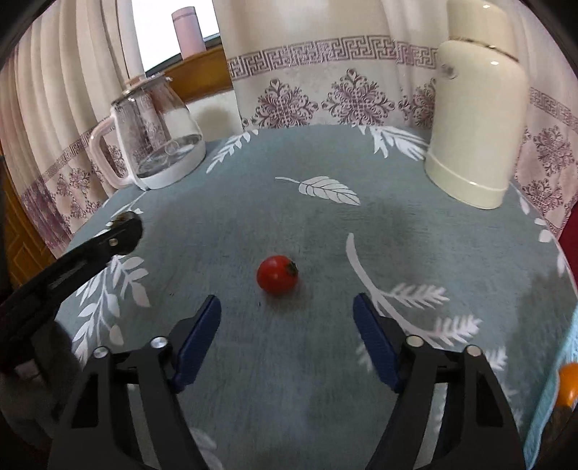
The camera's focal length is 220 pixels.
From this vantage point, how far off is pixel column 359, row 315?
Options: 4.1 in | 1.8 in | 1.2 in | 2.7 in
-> 4.1 in
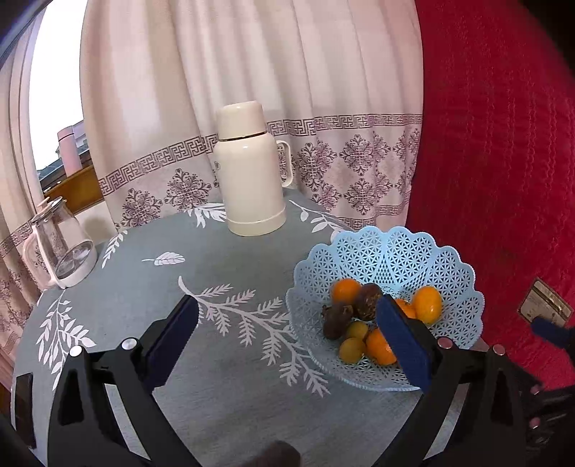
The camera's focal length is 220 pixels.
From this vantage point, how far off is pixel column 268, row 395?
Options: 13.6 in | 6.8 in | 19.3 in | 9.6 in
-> 6.8 in
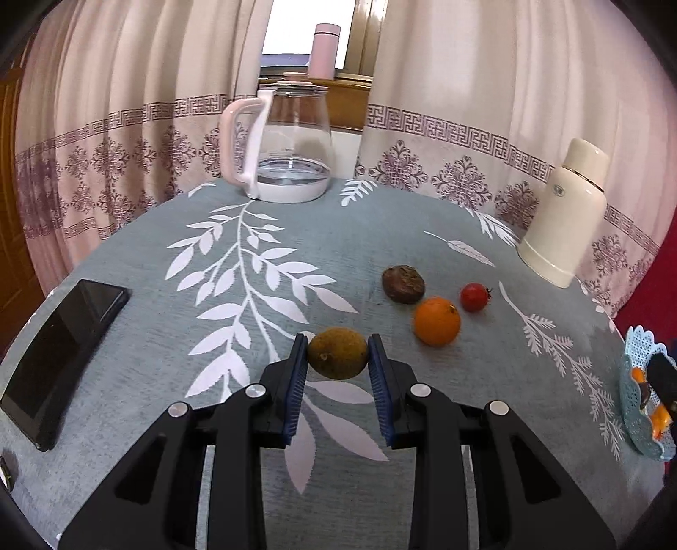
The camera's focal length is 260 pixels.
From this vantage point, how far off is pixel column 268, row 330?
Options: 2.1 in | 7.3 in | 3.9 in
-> 7.3 in
